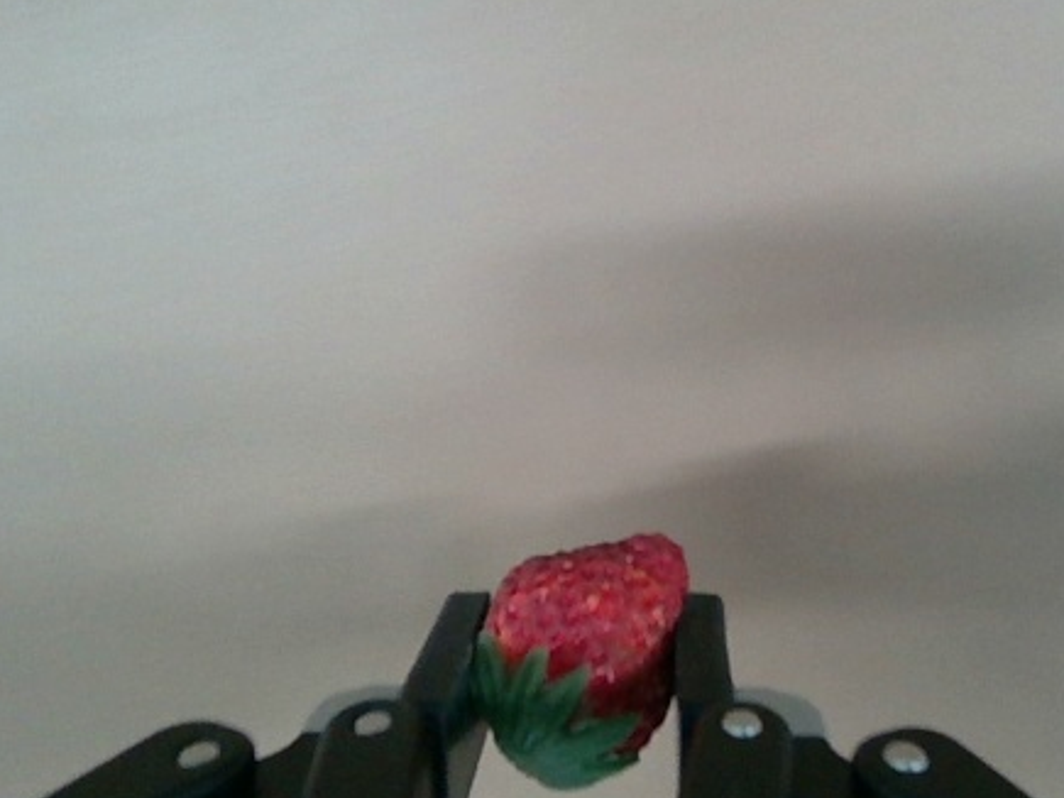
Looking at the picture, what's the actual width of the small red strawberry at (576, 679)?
about 0.03 m
